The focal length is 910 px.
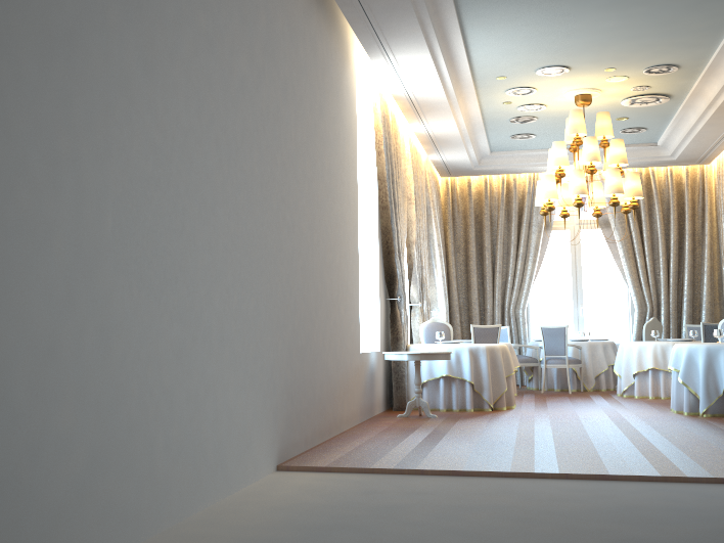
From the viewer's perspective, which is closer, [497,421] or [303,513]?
[303,513]

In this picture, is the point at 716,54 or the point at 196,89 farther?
the point at 716,54

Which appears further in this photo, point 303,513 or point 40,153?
point 303,513

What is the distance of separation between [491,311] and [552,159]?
560 centimetres

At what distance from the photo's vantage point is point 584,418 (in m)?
10.6

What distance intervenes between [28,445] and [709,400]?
9.08 metres

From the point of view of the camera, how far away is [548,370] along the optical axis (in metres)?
16.0

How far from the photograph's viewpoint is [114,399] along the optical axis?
418 cm

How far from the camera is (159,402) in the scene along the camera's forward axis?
4.69 metres

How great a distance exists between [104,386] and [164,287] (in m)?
0.83

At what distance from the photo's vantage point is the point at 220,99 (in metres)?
5.73

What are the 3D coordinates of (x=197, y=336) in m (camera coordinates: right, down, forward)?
(-0.96, 0.38, 5.26)

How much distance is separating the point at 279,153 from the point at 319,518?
3106mm

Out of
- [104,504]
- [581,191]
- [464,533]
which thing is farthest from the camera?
[581,191]

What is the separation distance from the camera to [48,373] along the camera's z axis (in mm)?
3608

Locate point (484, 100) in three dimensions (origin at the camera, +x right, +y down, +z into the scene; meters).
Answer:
(1.76, -2.47, 13.13)

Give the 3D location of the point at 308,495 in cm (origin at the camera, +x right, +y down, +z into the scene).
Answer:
(-34, 141, 578)

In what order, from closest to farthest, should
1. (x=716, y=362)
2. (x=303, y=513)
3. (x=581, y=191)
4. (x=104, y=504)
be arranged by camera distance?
(x=104, y=504) < (x=303, y=513) < (x=716, y=362) < (x=581, y=191)

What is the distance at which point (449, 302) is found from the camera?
58.3ft

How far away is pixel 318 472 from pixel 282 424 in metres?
0.51

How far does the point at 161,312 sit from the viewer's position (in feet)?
15.5

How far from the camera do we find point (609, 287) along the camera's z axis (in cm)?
2398

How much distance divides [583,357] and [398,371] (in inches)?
201
